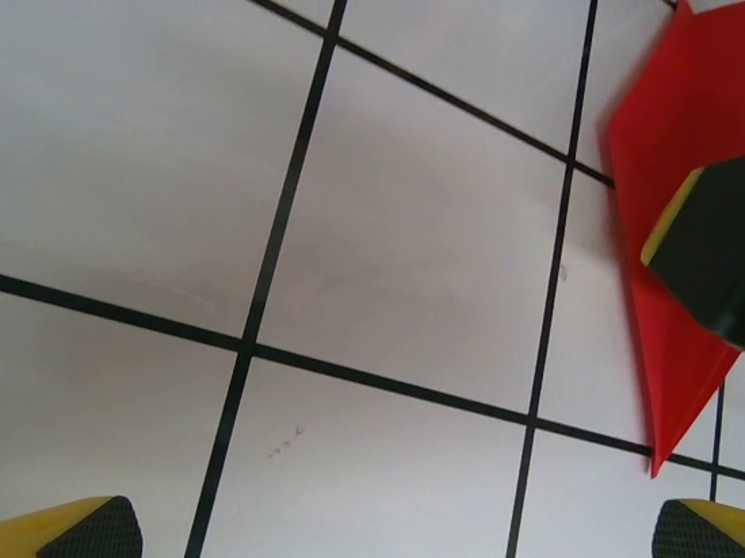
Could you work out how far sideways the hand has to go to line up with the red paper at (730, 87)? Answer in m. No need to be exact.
right 0.14
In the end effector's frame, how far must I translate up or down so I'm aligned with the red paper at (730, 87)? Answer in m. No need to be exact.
up 0.06
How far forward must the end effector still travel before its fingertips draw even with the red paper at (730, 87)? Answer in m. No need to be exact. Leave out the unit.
0.17
